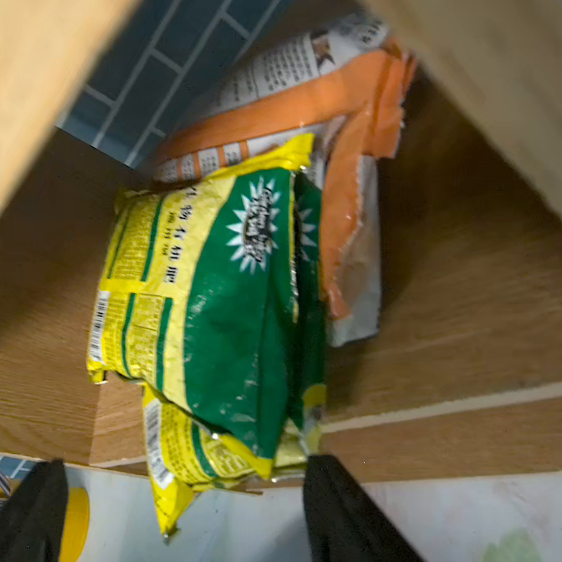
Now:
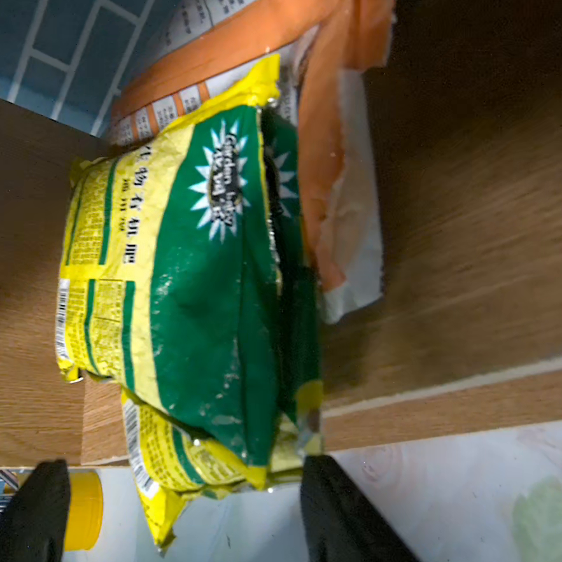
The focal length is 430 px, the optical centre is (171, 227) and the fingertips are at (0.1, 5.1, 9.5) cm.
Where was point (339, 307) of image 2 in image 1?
[343, 335]
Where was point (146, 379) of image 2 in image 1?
[175, 381]
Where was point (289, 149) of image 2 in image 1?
[312, 206]
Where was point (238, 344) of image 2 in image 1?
[258, 357]
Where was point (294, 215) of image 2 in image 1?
[312, 259]
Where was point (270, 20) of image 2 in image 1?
[306, 103]
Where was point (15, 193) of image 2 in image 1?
[57, 209]
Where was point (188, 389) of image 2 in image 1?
[212, 391]
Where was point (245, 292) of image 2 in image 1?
[267, 316]
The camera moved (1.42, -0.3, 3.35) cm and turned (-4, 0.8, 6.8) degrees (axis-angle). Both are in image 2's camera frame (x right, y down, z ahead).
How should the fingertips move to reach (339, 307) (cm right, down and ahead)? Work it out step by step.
Match in image 1: (343, 335)
Lens distortion: small, but non-square pixels can throw off triangulation
Estimated depth ≈ 10.7 cm
Right of the camera ≈ 4.2 cm
Down from the camera ≈ 1.8 cm
Offset = (right, down, depth) − fingertips = (4.2, 1.8, 10.7) − (0.1, 5.1, 9.5) = (4.1, -3.3, 1.2) cm
Between the fingers? no
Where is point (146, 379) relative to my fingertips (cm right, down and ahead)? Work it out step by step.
Match in image 1: (175, 381)
Lens distortion: small
Corrected for the turn = (175, 381) rotated by (4, -0.8, -6.8) degrees = (185, 347)
Shift in x = 185 − 146 = 39 px
Pixels from centre = 185 − 171 = 14 px
Depth = (focal length × move right − pixels from centre × move ahead) / shift = (430 × 1.42 − 14 × 3.35) / 39 = (610.6 − 46.9) / 39 = 563.7 / 39 = 14.5 cm
Right of the camera ≈ -0.8 cm
Down from the camera ≈ 4.8 cm
Offset = (right, down, depth) − fingertips = (-0.8, 4.8, 14.5) − (0.1, 5.1, 9.5) = (-0.9, -0.3, 5.0) cm
Between the fingers? no
